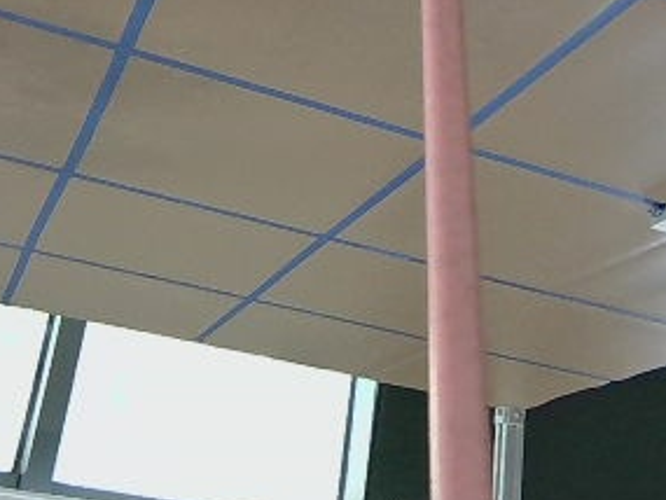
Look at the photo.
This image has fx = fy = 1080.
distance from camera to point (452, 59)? 0.6 feet
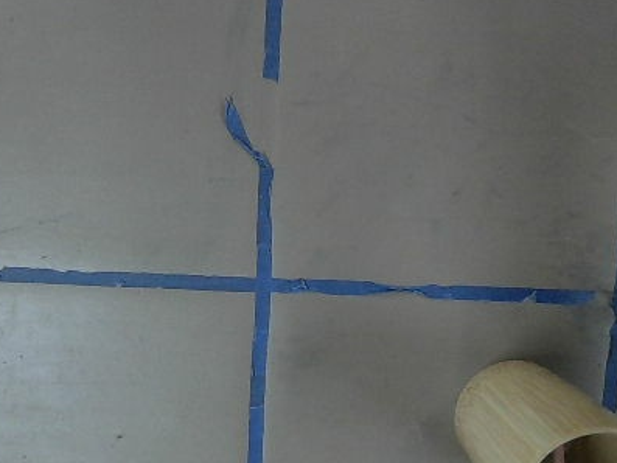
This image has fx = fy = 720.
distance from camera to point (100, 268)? 1.6 feet
